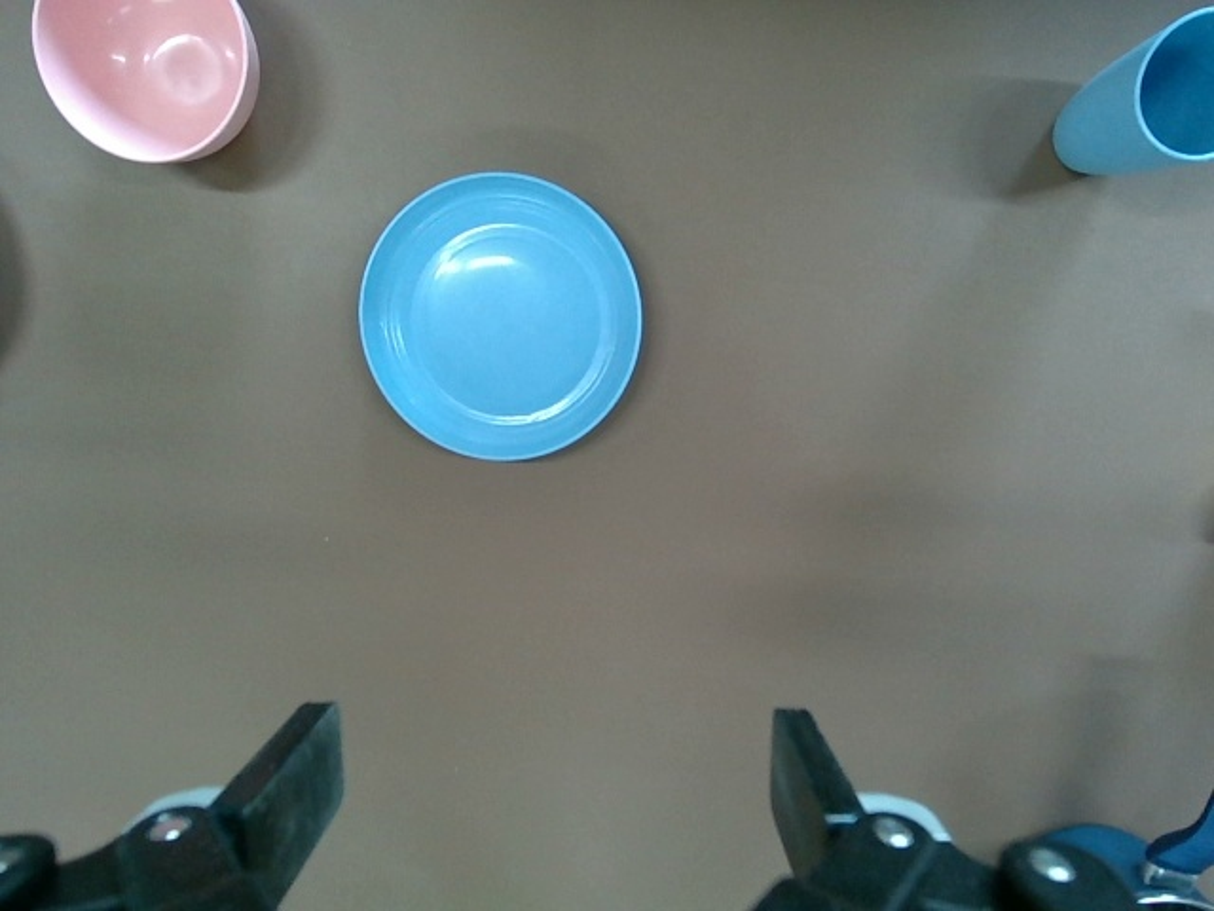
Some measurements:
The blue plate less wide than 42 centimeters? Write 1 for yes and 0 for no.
1
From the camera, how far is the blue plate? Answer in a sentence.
The picture puts the blue plate at a depth of 53.3 centimeters.
